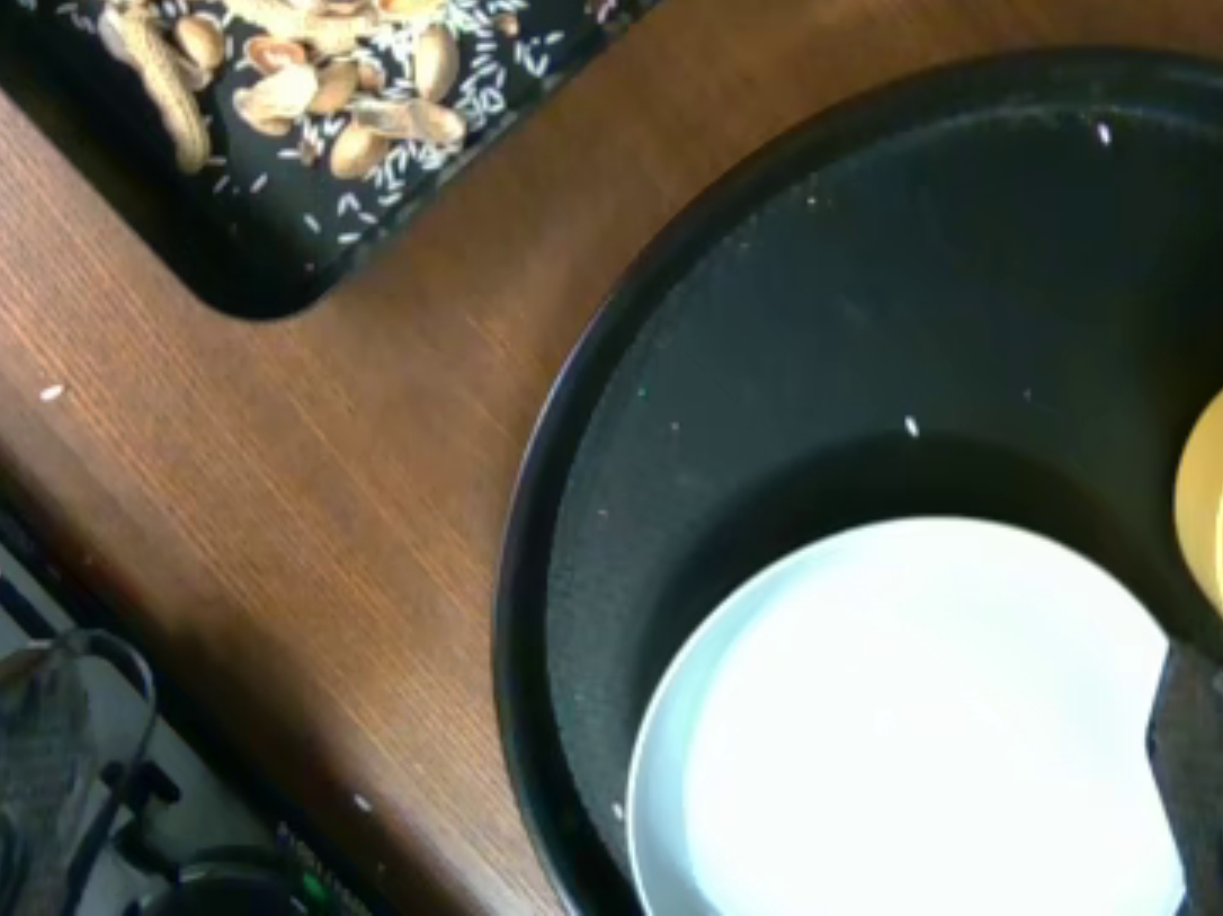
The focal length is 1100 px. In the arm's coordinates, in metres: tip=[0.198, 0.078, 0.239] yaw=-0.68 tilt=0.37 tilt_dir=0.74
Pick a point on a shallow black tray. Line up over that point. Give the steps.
Shallow black tray: pixel (1001, 261)
Where the gripper would land: (582, 354)
Gap right in the image ≈ 0.133 m
Gap up in the image ≈ 0.028 m
Image right, in the arm's axes = (cos(yaw), sin(yaw)) = (cos(-0.68), sin(-0.68)) = (0.778, -0.629)
Image up, in the arm's axes = (-sin(yaw), cos(yaw)) = (0.629, 0.778)
Move = gap right × image right + gap up × image up = 0.133 × (0.778, -0.629) + 0.028 × (0.629, 0.778) = (0.121, -0.062) m
New position = tip + move = (0.198, 0.078) + (0.121, -0.062) = (0.319, 0.016) m
Length of the move = √(0.121² + (-0.062)²) = 0.136 m
Lined up before the move (within 0.02 m)? 0.136 ≥ 0.02, so no
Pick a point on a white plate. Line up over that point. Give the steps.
White plate: pixel (886, 765)
Where the gripper would land: (582, 354)
Gap right in the image ≈ 0.102 m
Gap up in the image ≈ -0.140 m
Image right, in the arm's axes = (cos(yaw), sin(yaw)) = (cos(-0.68), sin(-0.68)) = (0.778, -0.629)
Image up, in the arm's axes = (-sin(yaw), cos(yaw)) = (0.629, 0.778)
Move = gap right × image right + gap up × image up = 0.102 × (0.778, -0.629) + (-0.140) × (0.629, 0.778) = (-0.009, -0.173) m
New position = tip + move = (0.198, 0.078) + (-0.009, -0.173) = (0.189, -0.095) m
Length of the move = √((-0.009)² + (-0.173)²) = 0.173 m
Lined up before the move (within 0.02 m)? 0.173 ≥ 0.02, so no
